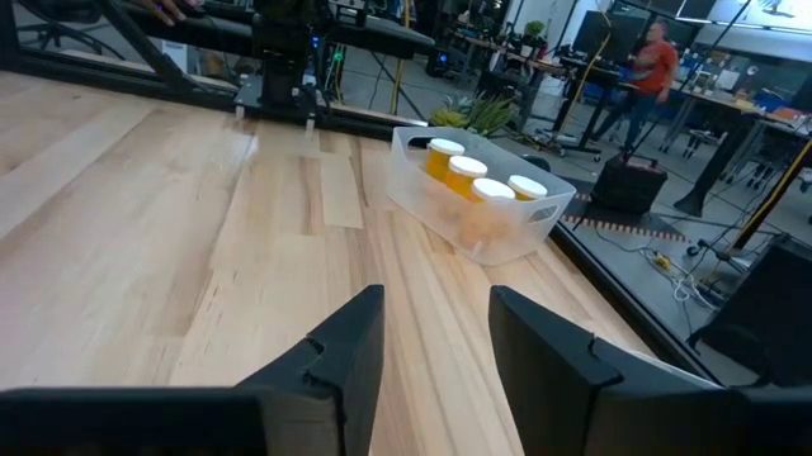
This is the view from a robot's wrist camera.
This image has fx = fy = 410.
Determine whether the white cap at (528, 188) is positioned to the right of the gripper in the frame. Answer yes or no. Yes.
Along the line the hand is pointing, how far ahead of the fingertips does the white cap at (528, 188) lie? About 358 mm.
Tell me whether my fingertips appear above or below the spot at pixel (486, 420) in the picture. Above.
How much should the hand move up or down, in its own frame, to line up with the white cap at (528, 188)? 64 mm down.
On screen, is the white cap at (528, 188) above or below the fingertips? Above.
